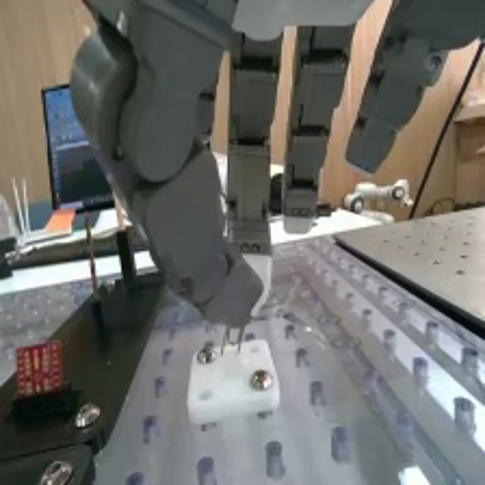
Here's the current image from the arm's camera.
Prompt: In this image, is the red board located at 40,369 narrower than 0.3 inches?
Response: No.

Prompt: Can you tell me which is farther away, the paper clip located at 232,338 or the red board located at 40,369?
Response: The paper clip.

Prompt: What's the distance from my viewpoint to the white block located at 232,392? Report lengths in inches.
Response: 5 inches.

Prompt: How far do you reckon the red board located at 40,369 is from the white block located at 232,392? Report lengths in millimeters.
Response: 89 millimeters.

